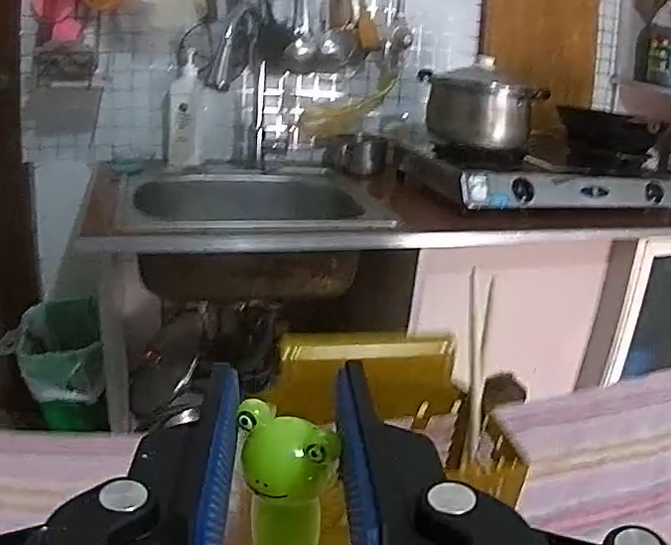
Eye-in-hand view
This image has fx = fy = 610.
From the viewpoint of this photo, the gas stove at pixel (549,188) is 126 cm away.
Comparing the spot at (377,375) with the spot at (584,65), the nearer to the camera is the spot at (377,375).
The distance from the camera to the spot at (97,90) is 136 cm.
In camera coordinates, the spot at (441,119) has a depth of 132 cm.
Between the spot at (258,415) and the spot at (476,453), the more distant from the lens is the spot at (476,453).
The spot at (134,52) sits 135 cm from the camera.
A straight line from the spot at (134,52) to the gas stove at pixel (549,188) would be 101 cm long.
